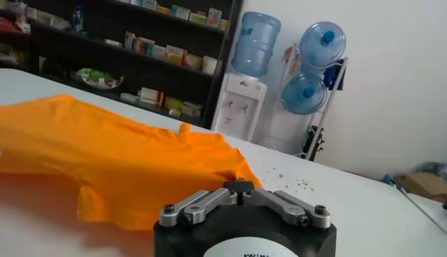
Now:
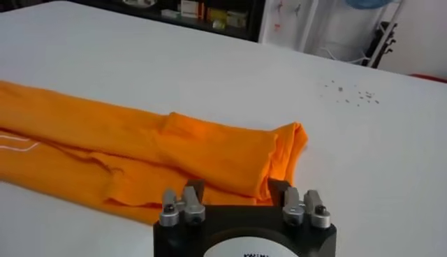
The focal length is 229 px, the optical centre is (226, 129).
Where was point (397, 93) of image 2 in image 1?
[328, 183]
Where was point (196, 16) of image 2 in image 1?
[154, 102]
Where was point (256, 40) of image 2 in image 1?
[209, 128]
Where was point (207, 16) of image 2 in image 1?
[165, 104]
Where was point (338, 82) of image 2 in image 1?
[279, 169]
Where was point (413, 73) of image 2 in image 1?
[341, 170]
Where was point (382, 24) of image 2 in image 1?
[312, 127]
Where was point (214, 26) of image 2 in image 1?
[171, 113]
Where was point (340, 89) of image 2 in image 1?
[280, 175]
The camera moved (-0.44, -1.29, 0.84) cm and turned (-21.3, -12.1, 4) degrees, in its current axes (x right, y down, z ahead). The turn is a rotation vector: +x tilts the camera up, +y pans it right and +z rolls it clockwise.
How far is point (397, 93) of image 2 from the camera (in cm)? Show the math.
Match in image 1: (328, 183)
Lens distortion: small
Without the rotation = (328, 183) rotated by (21.3, 12.1, -4) degrees = (392, 88)
Disparity in x = 392 − 397 = -5 px, too small to triangulate
Depth ≈ 47.9 cm
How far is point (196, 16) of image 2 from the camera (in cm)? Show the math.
Match in image 1: (154, 102)
Lens distortion: small
Without the rotation = (154, 102) rotated by (21.3, 12.1, -4) degrees = (195, 15)
Disparity in x = 195 − 196 = -1 px, too small to triangulate
Depth ≈ 179.7 cm
